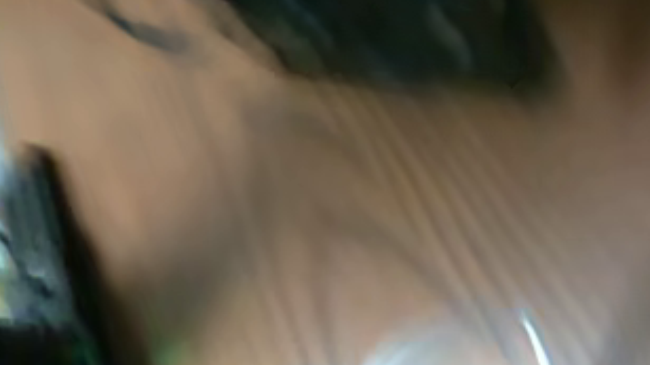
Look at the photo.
| distance from camera to the point at [423, 5] (mm) | 227 |
| distance from camera to the point at [617, 205] (mm) | 283 |
| distance from camera to the point at [106, 131] (mm) | 499 |
| distance from camera to the point at [144, 273] (mm) | 429 |
| distance from camera to the point at [237, 17] (mm) | 253 |
| distance from camera to the point at [575, 212] (mm) | 291 |
| camera-to-point at [311, 277] distance (mm) | 353 |
| estimated 3D distance, the point at [144, 273] to the point at [575, 212] (mm) | 258 |
